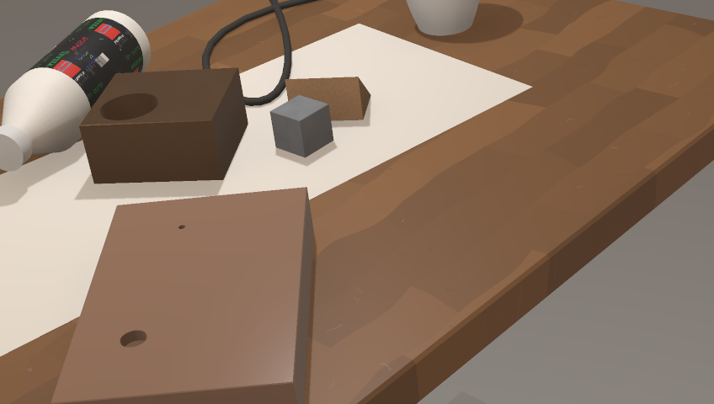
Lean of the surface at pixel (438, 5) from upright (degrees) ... 13
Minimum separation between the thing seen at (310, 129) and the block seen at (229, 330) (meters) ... 0.10
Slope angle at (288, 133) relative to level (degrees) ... 90
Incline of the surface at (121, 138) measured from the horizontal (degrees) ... 90
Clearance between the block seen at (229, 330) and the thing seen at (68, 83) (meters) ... 0.12
